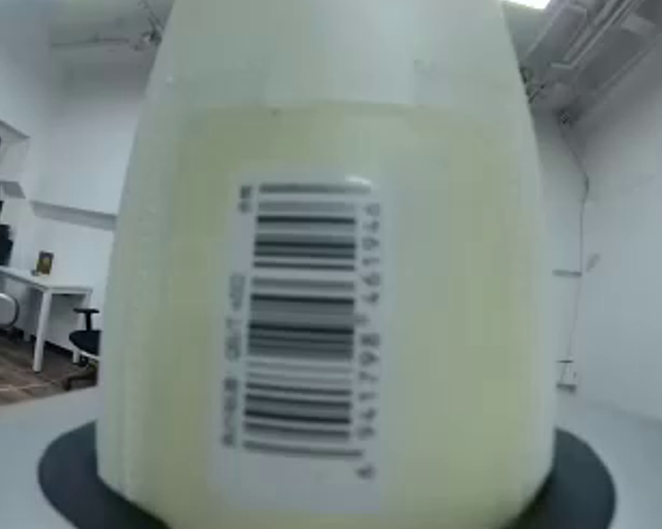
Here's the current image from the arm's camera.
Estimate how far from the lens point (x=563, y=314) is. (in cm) 263.2
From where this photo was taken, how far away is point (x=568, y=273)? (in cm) 264.6
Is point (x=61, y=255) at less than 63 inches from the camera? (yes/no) no
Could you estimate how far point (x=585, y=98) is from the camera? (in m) 2.400
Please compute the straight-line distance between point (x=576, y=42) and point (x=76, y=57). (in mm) 4978
